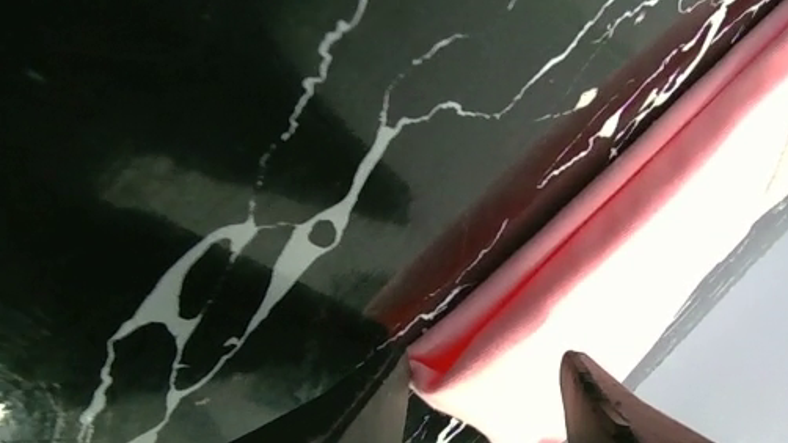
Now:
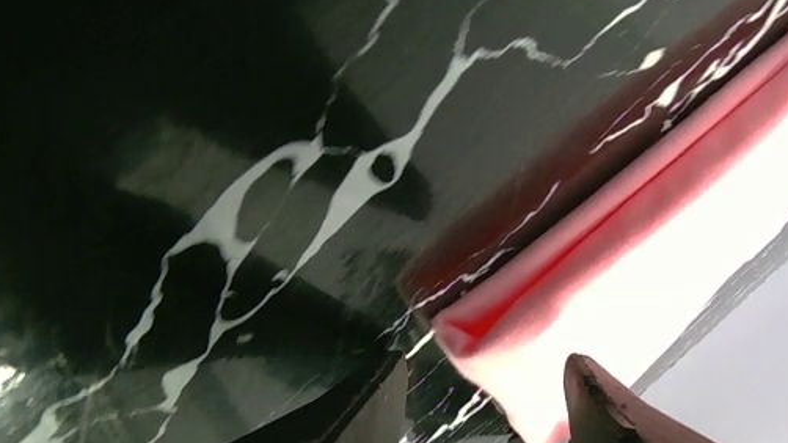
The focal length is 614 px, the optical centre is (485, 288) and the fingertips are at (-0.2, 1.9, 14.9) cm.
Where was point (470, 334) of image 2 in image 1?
[435, 369]
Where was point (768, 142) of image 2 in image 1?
[713, 161]
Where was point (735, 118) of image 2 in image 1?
[679, 141]
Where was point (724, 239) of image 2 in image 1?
[688, 248]
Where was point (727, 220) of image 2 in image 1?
[687, 232]
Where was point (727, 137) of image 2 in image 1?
[673, 160]
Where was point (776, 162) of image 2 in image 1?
[728, 175]
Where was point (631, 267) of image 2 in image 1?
[592, 289]
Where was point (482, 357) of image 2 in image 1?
[450, 389]
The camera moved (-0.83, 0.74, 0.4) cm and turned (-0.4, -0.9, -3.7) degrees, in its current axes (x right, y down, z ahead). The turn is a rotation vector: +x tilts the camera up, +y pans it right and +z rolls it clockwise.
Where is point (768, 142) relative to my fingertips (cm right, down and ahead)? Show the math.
Match in image 1: (713, 161)
Lens distortion: small
Without the rotation = (713, 161) rotated by (0.4, 0.9, 3.7) degrees = (732, 171)
Parallax in x = 732 − 768 = -36 px
Pixels from centre = 732 − 485 = 247 px
Depth = (focal length × move right − pixels from centre × move ahead) ÷ parallax = (614 × (-0.83) − 247 × 0.4) ÷ (-36) = (-509.62 − 98.8) ÷ (-36) = -608.42 ÷ (-36) = 16.9 cm
Right of the camera = (x − centre x) × depth ÷ focal length = (768 − 485) × 16.9 ÷ 614 = 7.8 cm
Down from the camera = (y − centre y) × depth ÷ focal length = (142 − 288) × 16.9 ÷ 614 = -4.0 cm
Offset = (right, down, depth) − fingertips = (7.8, -4.0, 16.9) − (-0.2, 1.9, 14.9) = (8.0, -5.9, 2.0) cm
Between the fingers? no
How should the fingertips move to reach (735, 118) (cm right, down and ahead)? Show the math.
Match in image 1: (679, 141)
Lens distortion: small
Without the rotation = (679, 141) rotated by (0.4, 0.9, 3.7) degrees = (699, 149)
Parallax in x = 699 − 735 = -36 px
Pixels from centre = 699 − 485 = 214 px
Depth = (focal length × move right − pixels from centre × move ahead) ÷ parallax = (614 × (-0.83) − 214 × 0.4) ÷ (-36) = (-509.62 − 85.6) ÷ (-36) = -595.22 ÷ (-36) = 16.5 cm
Right of the camera = (x − centre x) × depth ÷ focal length = (735 − 485) × 16.5 ÷ 614 = 6.7 cm
Down from the camera = (y − centre y) × depth ÷ focal length = (118 − 288) × 16.5 ÷ 614 = -4.6 cm
Offset = (right, down, depth) − fingertips = (6.7, -4.6, 16.5) − (-0.2, 1.9, 14.9) = (6.9, -6.5, 1.6) cm
Between the fingers? no
